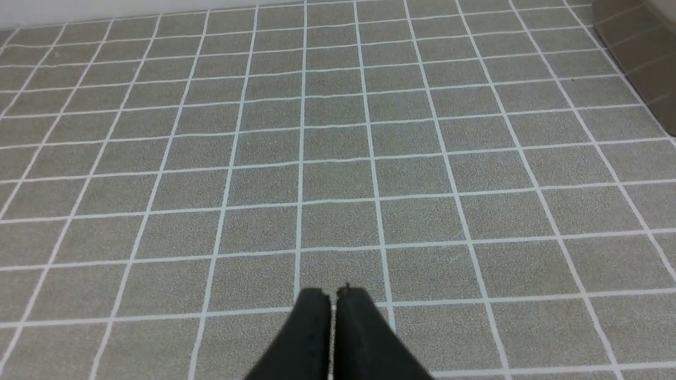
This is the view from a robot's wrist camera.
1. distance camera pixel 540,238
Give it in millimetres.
302 mm
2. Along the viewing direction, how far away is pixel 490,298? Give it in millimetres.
273 mm
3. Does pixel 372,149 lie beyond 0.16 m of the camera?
yes
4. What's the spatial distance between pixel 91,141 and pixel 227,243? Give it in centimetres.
14.4 cm
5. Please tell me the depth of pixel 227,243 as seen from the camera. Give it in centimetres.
30.5 cm
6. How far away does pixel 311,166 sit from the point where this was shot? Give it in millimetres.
351 mm
